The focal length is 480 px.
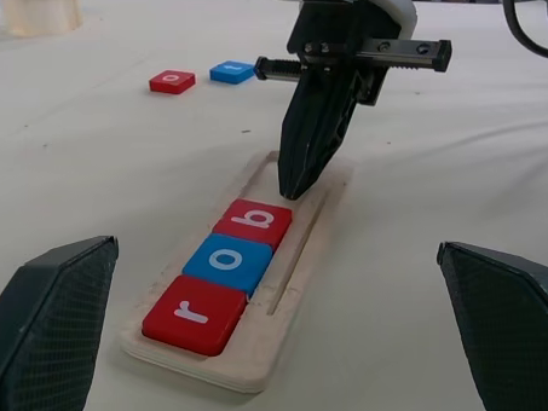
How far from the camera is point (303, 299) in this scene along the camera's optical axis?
20.6 cm

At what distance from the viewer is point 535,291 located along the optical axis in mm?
74

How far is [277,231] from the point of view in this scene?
0.748 feet

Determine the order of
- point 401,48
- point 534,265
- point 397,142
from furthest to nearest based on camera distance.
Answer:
1. point 397,142
2. point 401,48
3. point 534,265

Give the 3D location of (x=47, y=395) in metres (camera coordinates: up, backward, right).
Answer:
(-0.028, -0.066, -0.033)

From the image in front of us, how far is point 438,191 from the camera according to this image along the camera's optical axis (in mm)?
282

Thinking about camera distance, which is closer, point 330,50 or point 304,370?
point 304,370

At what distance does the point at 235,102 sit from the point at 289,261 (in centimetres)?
21.5

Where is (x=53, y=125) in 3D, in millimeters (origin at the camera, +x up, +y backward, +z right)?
(62, -361, -170)

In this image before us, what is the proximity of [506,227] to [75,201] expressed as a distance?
0.236 m

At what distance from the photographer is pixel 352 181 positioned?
0.941 feet

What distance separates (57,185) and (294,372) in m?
0.194

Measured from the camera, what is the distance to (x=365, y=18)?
0.795 ft

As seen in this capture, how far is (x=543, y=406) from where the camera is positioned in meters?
0.071

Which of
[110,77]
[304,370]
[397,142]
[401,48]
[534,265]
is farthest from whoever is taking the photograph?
[110,77]

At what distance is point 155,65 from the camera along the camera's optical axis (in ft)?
1.591

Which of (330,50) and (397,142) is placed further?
(397,142)

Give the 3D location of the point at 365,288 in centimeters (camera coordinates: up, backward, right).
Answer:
(-3.7, -21.4, 4.1)

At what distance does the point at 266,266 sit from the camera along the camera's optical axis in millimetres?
211

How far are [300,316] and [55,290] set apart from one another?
5.51 inches

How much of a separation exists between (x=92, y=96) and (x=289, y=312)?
0.309 metres

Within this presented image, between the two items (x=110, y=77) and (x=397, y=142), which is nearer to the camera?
(x=397, y=142)

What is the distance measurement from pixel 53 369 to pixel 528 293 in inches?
2.89
